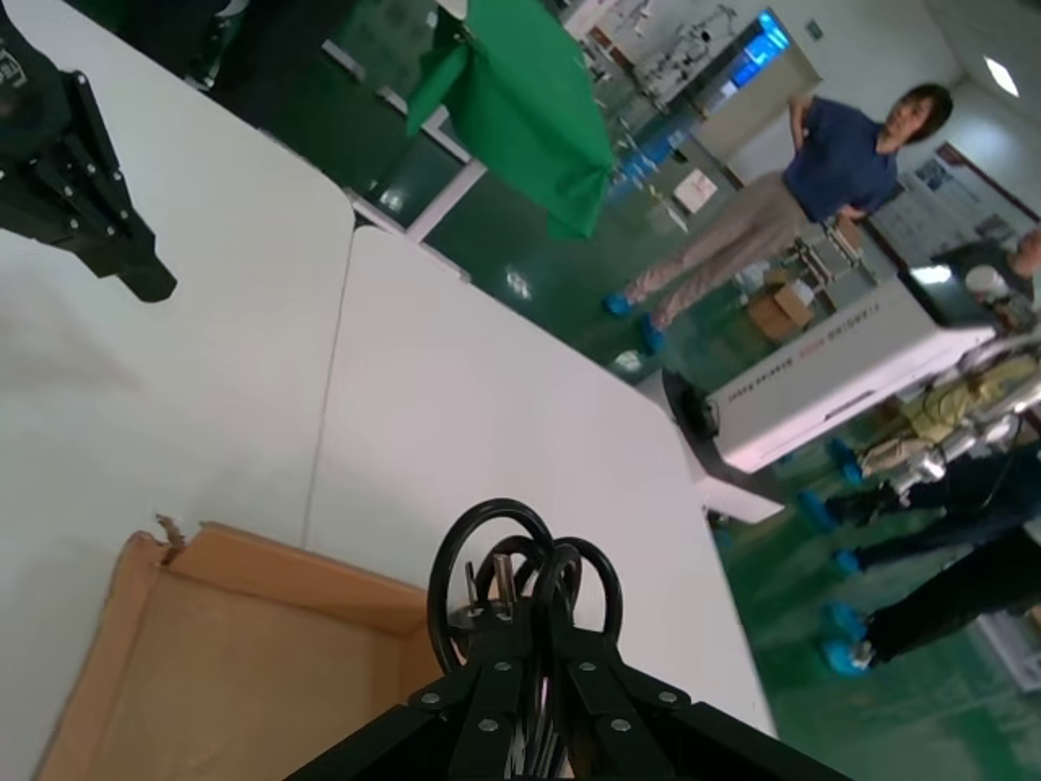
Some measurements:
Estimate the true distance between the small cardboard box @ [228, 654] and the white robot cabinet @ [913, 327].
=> Close to 1.872 metres.
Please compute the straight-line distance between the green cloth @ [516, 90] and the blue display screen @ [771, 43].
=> Looks like 3.883 metres.
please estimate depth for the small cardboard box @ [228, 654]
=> Maybe 0.356 metres.
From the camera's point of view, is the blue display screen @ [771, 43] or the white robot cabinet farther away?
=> It's the blue display screen.
